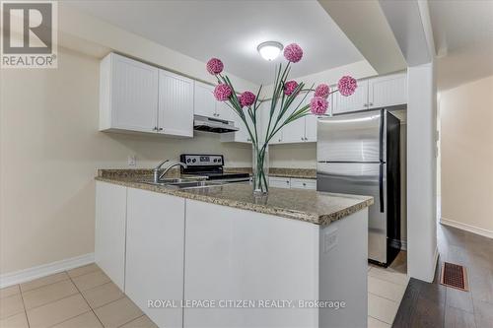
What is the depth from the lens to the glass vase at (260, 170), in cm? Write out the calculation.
Opposite edges: (257, 148), (257, 196)
True size across the view ≈ 27.8 cm
Size in the image = 196 - 148 = 48 px
Focal length ≈ 240 px
Depth = focal length × true size / size in the image = 240 × 27.8 / 48 = 139.0 cm
